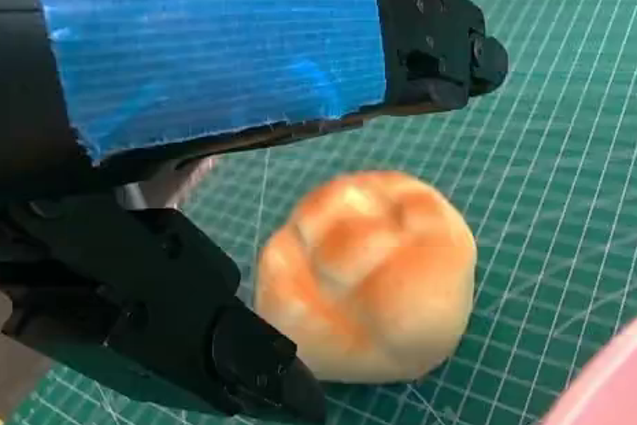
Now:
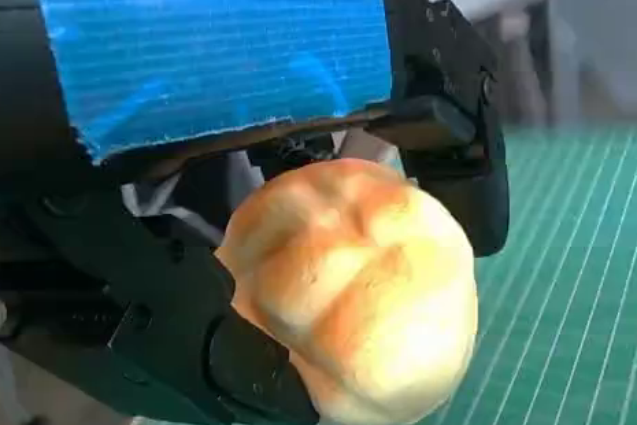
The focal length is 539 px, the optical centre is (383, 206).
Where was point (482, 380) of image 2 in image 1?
hidden
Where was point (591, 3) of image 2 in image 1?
out of view
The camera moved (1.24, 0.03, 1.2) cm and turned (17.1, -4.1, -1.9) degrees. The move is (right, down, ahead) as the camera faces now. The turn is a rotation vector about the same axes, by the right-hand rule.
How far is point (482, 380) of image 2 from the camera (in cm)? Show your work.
In image 1: hidden, so can't triangulate
Depth ~ 20.2 cm
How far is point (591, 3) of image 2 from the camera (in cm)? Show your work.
In image 1: out of view, so can't triangulate
Depth ~ 78.2 cm
